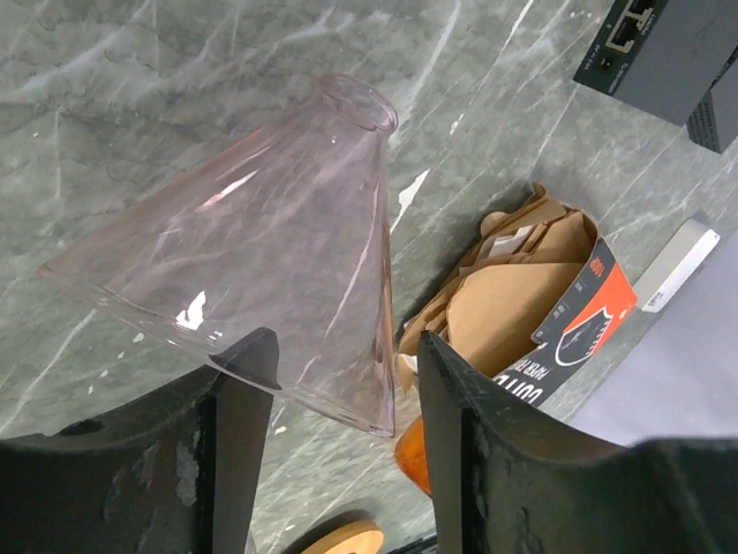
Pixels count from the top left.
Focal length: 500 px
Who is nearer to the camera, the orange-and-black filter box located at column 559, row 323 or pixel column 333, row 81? pixel column 333, row 81
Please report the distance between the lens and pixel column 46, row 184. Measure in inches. about 5.8 in
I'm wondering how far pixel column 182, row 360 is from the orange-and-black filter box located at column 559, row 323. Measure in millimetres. about 212 mm
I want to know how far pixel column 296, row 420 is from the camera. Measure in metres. about 0.305 m
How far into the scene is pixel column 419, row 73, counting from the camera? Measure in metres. about 0.201 m
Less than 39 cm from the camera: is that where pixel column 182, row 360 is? yes
